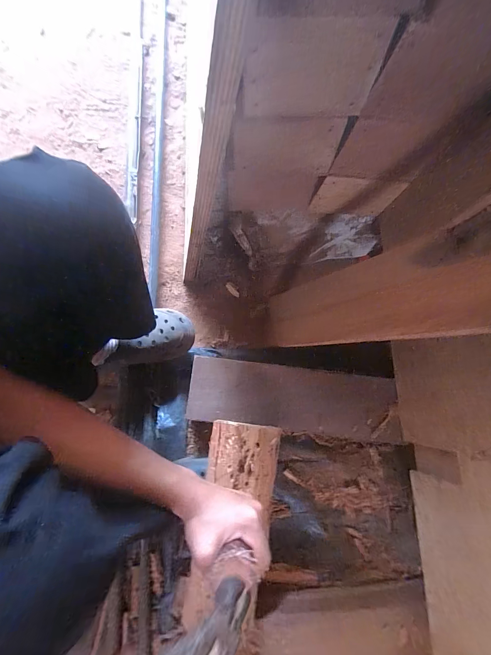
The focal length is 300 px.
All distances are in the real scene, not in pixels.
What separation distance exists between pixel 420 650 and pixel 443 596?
90 mm

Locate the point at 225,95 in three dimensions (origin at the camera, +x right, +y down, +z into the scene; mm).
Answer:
(-18, -203, 260)

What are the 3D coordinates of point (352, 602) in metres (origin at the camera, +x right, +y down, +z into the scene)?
(0.177, 0.454, 0.490)

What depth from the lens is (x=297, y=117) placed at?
0.387 meters

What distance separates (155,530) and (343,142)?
0.715 m

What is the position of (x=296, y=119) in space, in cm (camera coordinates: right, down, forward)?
(6.8, -27.3, 38.9)

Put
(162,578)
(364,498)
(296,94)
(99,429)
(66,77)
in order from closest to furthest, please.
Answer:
1. (99,429)
2. (296,94)
3. (162,578)
4. (364,498)
5. (66,77)

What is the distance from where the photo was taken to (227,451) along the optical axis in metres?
0.470

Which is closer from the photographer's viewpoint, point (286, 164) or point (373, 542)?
point (286, 164)

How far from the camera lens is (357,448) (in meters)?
0.583

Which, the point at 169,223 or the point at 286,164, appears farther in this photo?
the point at 169,223

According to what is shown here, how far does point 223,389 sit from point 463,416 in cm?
40.8

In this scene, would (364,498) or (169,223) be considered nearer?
(364,498)

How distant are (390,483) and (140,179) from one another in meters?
0.884

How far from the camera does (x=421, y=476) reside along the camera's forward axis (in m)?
0.495

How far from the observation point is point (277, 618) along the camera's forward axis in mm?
474

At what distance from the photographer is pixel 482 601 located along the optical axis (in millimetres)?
439

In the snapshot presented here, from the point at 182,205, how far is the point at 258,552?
2.316 feet

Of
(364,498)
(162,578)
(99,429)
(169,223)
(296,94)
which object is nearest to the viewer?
(99,429)

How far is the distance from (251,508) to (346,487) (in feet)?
1.111

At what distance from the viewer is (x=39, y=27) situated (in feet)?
2.782

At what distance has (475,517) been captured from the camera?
43.8cm

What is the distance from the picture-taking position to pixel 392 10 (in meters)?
0.283
